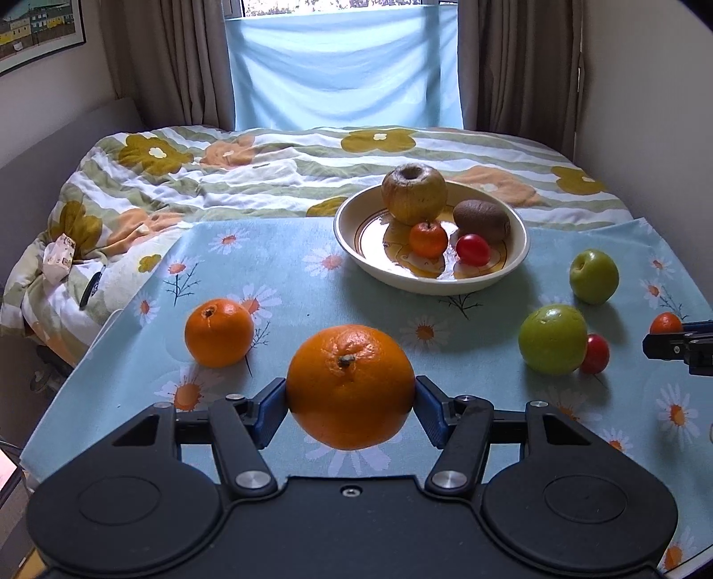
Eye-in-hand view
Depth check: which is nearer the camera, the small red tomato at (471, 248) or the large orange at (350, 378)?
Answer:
the large orange
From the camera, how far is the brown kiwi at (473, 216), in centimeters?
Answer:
31.8 centimeters
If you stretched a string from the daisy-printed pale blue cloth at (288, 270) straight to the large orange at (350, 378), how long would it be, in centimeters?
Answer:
22.6 centimeters
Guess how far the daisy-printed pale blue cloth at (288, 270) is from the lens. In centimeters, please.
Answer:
33.2 centimeters
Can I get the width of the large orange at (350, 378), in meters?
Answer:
0.053 meters
